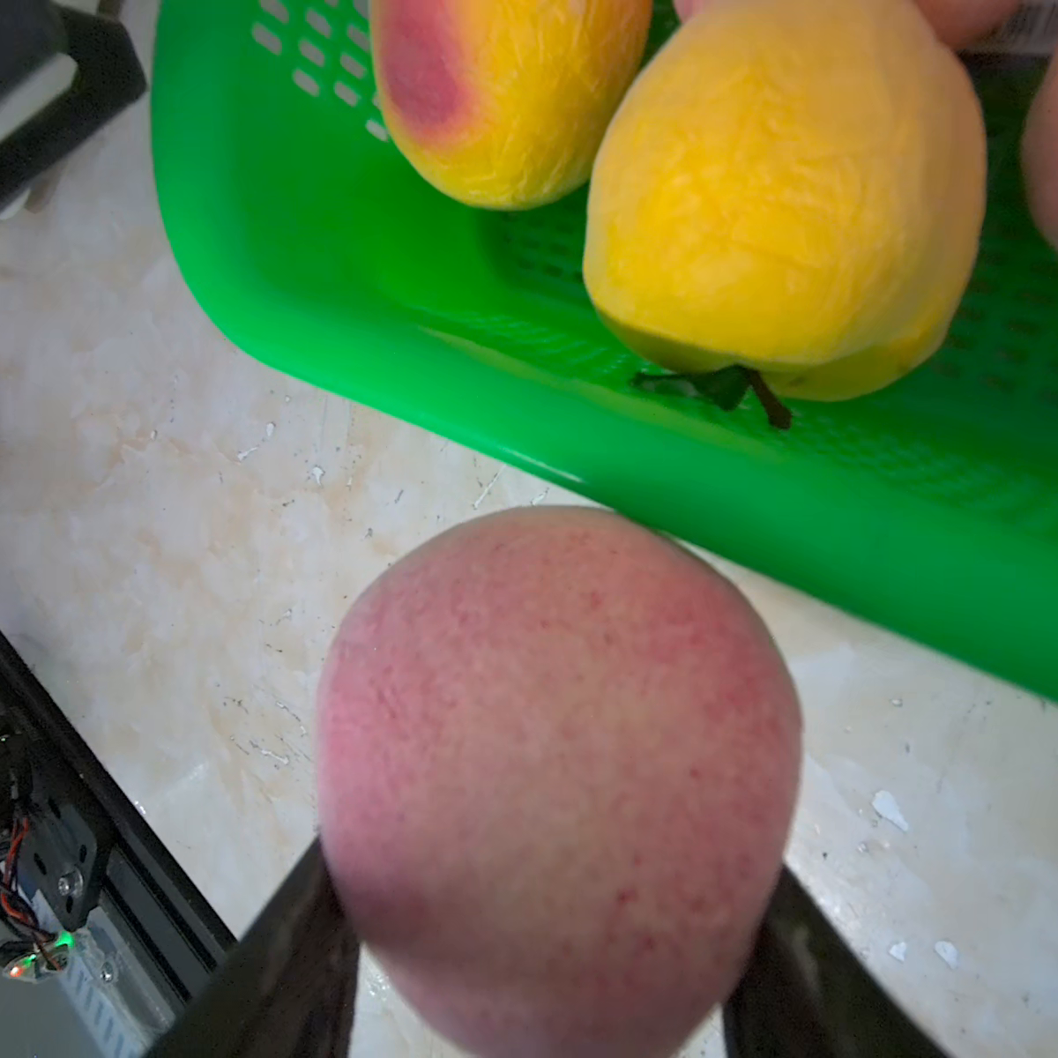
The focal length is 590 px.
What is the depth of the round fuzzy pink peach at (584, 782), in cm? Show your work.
Actual size ≈ 6.0 cm
Edges: (317, 782), (800, 782)
Size in pixels = 800 - 317 = 483 px
Distance from the camera = focal length * actual size / size in pixels = 590 * 6.0 / 483 = 7.3 cm
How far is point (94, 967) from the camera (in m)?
0.341
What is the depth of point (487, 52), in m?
0.133
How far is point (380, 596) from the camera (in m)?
0.082
